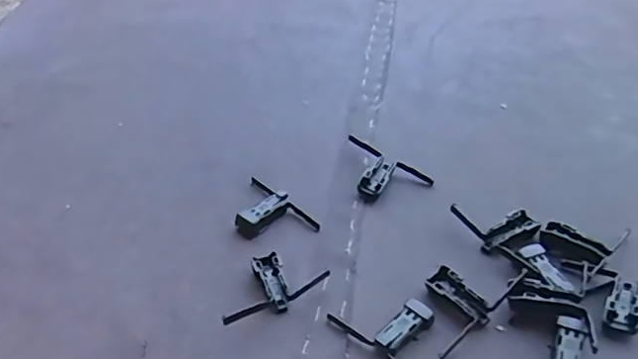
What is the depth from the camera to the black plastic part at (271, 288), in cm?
40.8
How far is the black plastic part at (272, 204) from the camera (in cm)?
46.6
